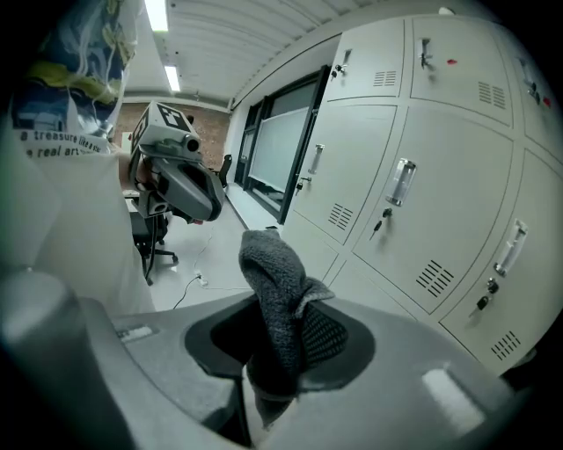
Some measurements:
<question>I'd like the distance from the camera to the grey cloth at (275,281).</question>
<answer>8.7 centimeters</answer>
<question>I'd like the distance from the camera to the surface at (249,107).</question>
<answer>301.2 centimeters</answer>
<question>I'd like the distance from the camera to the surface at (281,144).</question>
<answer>197.3 centimeters</answer>
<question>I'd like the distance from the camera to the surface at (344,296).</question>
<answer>36.1 centimeters</answer>
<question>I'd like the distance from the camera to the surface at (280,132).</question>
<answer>201.2 centimeters</answer>
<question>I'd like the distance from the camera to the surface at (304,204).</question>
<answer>50.1 centimeters</answer>
